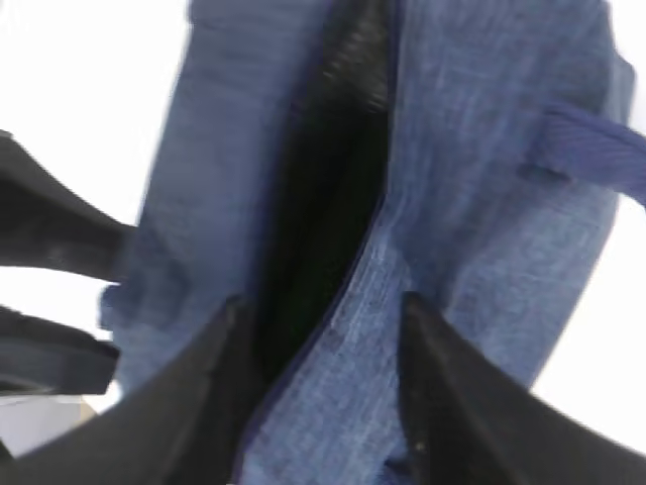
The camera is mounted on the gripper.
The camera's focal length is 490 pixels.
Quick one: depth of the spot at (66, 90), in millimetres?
464 millimetres.
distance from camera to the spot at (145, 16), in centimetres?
41.5 centimetres.
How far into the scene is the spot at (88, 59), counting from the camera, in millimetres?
450 millimetres.
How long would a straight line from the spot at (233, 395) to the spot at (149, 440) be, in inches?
1.4 inches.
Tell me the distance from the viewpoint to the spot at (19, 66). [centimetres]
50.0 centimetres.
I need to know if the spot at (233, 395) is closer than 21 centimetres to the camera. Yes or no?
Yes.
